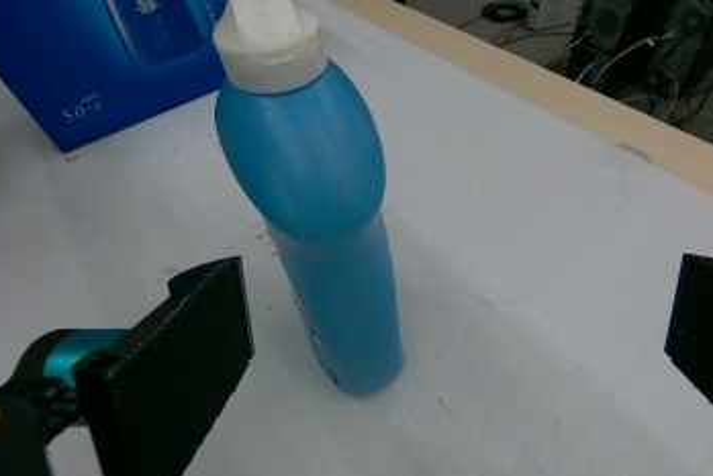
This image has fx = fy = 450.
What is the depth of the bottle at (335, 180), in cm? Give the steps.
Physical span ≈ 4.3 cm
Opposite edges: (262, 214), (383, 159)
Span in the image = √((383 - 262)² + (214 - 159)²) = 133 px
Depth = focal length × physical span / span in the image = 450 × 4.3 / 133 = 14.5 cm
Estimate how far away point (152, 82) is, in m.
0.417
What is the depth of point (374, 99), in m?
0.441
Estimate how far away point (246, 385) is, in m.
0.261
